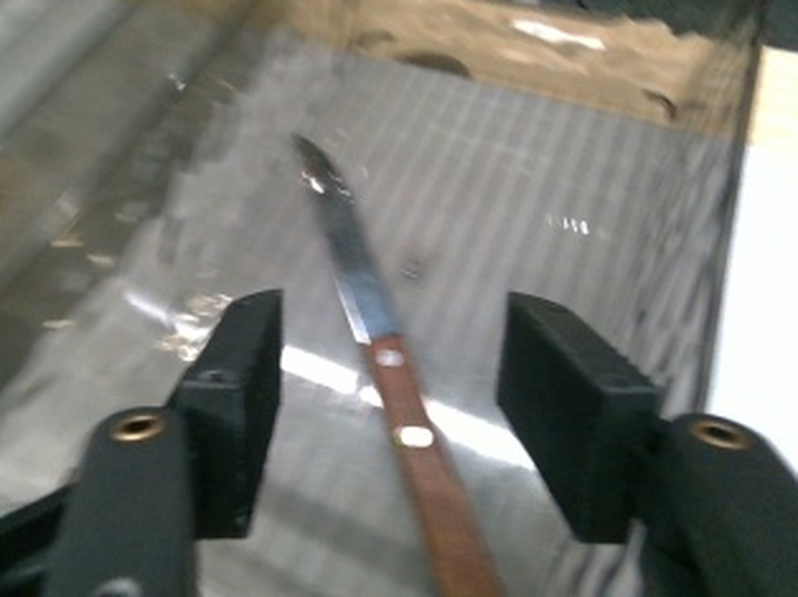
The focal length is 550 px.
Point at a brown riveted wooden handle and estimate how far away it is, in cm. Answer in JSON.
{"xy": [458, 552], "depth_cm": 16.1}
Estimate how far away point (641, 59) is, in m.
0.24
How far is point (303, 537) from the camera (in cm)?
17.0
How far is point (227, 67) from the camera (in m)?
0.25
